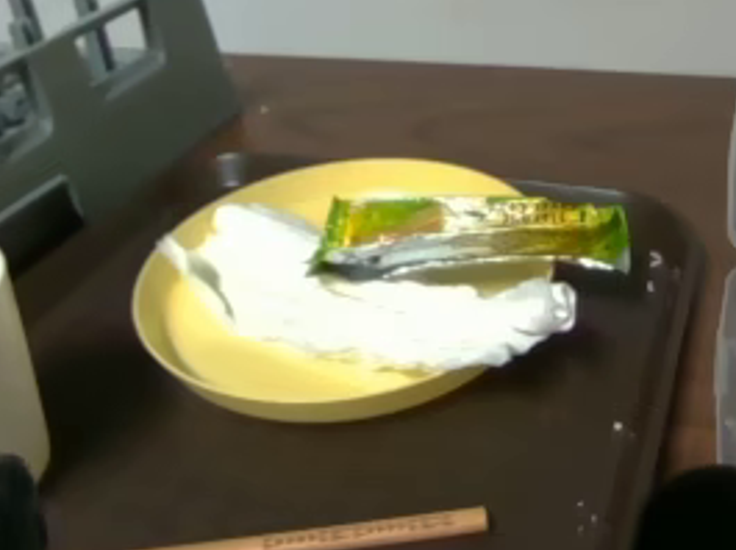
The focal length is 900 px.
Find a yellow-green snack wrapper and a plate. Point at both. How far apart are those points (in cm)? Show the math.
Yellow-green snack wrapper: at (392, 231), depth ≈ 38.7 cm
Plate: at (256, 379), depth ≈ 36.3 cm
Difference in the image plane ≈ 7.9 cm
Depth difference = 38.7 - 36.3 = 2.4 cm
Distance = √(difference in the image plane² + depth difference²) = √(7.9² + 2.4²) = 8.3 cm
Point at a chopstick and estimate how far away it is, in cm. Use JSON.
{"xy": [462, 520], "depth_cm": 29.6}
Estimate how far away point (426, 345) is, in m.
0.351
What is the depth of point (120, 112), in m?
0.502
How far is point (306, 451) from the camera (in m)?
0.331
